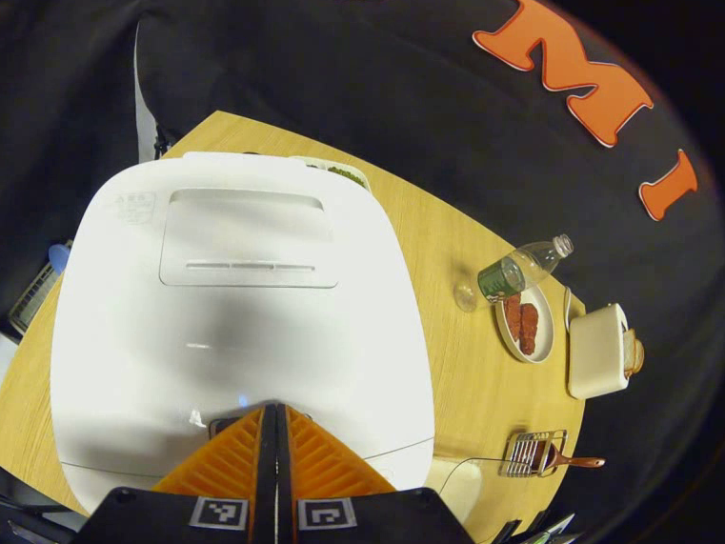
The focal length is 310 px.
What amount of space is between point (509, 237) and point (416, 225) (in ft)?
0.908

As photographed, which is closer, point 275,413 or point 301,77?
point 275,413

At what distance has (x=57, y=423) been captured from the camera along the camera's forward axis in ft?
0.231

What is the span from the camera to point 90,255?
120 mm

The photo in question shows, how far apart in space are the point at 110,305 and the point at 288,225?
0.122m

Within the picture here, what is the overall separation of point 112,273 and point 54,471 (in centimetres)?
31.0

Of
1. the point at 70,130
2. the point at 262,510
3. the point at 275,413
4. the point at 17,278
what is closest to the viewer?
the point at 262,510

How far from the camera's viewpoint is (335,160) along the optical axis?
56.6 cm

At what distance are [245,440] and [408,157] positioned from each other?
625 millimetres

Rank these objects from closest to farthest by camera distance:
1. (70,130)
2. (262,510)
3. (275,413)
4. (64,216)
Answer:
1. (262,510)
2. (275,413)
3. (70,130)
4. (64,216)

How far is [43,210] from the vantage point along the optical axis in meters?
0.467

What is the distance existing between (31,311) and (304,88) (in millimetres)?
1204

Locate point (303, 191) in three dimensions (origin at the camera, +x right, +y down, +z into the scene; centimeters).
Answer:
(-4.0, -6.6, 21.0)

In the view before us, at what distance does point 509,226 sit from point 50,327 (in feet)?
2.815

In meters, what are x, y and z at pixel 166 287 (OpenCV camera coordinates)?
(-0.102, 0.008, 0.135)

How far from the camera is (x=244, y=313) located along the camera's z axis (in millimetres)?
149

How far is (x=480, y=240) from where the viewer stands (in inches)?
25.38

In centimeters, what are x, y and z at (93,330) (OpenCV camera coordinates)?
(-13.1, 3.2, 10.4)

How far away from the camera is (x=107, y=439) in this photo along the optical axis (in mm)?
82

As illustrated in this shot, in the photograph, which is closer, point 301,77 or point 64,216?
point 301,77

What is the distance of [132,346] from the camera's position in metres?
0.112

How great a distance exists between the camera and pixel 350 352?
16.5 centimetres

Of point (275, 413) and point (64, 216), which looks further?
point (64, 216)
